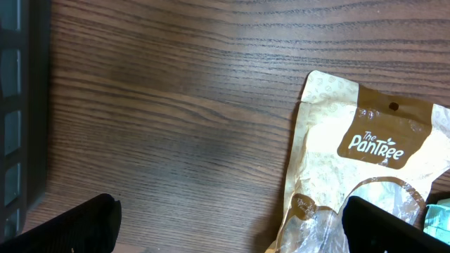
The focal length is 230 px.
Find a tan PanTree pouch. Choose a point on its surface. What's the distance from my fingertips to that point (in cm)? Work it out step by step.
Where the fingertips would meet: at (223, 207), depth ≈ 9.5 cm
Tan PanTree pouch: at (370, 146), depth ≈ 19.4 cm
Ahead = object depth − fingertip depth = 19.4 − 9.5 = 9.9 cm
Right of the fingertips ≈ 12.5 cm
Down from the fingertips ≈ -1.7 cm
Distance = √(ahead² + right² + down²) = √(9.9² + 12.5² + (-1.7)²) = 16.0 cm
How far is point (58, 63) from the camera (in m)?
0.177
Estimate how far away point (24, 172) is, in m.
0.160
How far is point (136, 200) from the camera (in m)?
0.215
